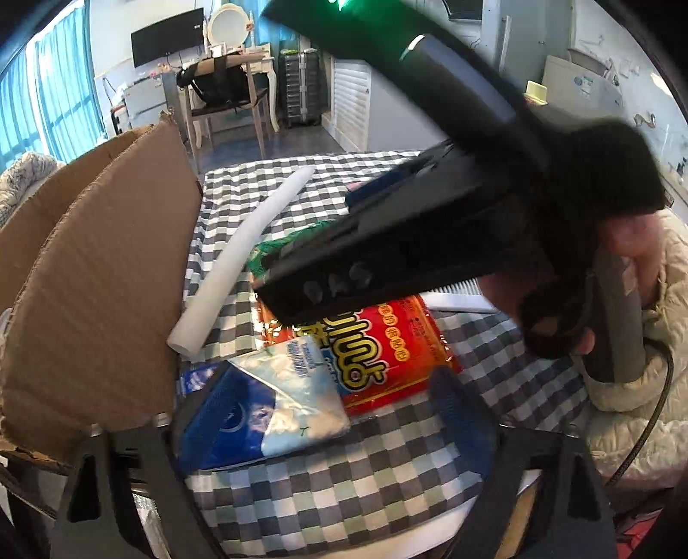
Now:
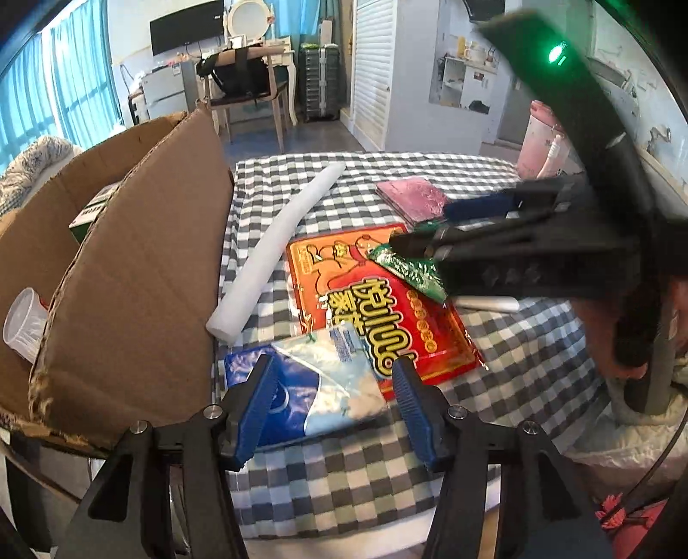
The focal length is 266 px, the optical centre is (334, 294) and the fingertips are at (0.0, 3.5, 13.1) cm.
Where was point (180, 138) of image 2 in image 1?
[139, 151]
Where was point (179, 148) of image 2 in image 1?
[139, 162]
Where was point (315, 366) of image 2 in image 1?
[272, 383]
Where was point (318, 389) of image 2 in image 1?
[275, 407]
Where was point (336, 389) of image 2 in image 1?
[293, 407]
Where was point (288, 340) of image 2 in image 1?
[246, 355]
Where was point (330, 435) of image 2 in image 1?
[293, 454]
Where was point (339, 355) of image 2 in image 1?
[296, 370]
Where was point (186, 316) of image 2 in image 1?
[147, 332]
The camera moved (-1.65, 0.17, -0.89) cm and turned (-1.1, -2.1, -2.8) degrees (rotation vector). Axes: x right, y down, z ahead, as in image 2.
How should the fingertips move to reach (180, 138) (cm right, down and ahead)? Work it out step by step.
Match in image 1: (139, 151)
Lens distortion: too large to triangulate
Estimated depth ≈ 12.9 cm
Right of the camera ≈ -10.0 cm
Down from the camera ≈ -10.2 cm
From the fingertips = (right, down, depth) − fingertips = (-10.0, -10.2, 12.9) − (0.0, 3.5, 13.1) = (-10.0, -13.7, -0.2) cm
Between the fingers? no
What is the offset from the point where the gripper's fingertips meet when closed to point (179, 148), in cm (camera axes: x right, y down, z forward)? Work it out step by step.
Match in image 1: (139, 162)
Lens distortion: too large to triangulate
Estimated depth ≈ 12.9 cm
Right of the camera ≈ -9.8 cm
Down from the camera ≈ -9.3 cm
From the fingertips = (right, down, depth) − fingertips = (-9.8, -9.3, 12.9) − (0.0, 3.5, 13.1) = (-9.8, -12.8, -0.2) cm
Between the fingers? no
